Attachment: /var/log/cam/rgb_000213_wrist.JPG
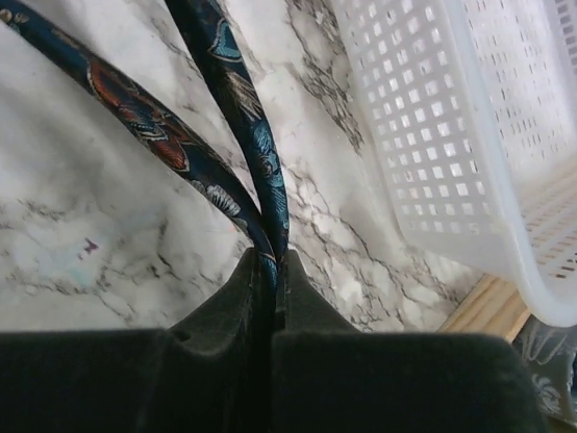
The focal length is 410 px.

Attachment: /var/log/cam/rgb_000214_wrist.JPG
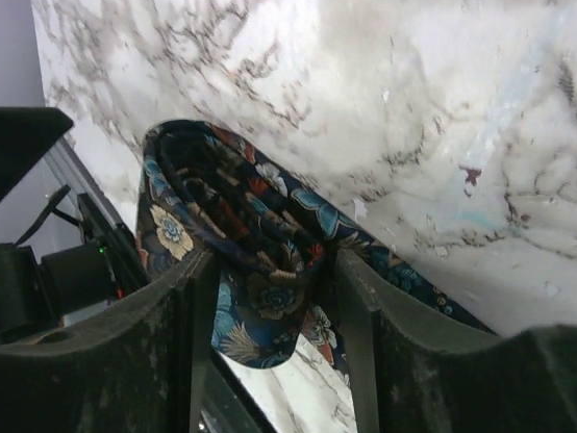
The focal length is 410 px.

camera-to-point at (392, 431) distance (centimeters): 7.1
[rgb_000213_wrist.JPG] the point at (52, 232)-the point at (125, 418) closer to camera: point at (125, 418)
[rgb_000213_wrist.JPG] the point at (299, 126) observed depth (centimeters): 24.7
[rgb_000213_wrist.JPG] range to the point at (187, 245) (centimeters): 20.6
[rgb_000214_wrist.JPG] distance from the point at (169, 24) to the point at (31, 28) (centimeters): 39.1
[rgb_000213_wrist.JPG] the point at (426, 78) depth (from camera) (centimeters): 19.2
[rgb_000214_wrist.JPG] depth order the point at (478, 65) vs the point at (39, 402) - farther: point at (478, 65)
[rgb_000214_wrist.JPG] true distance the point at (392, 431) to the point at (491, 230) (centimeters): 7.3
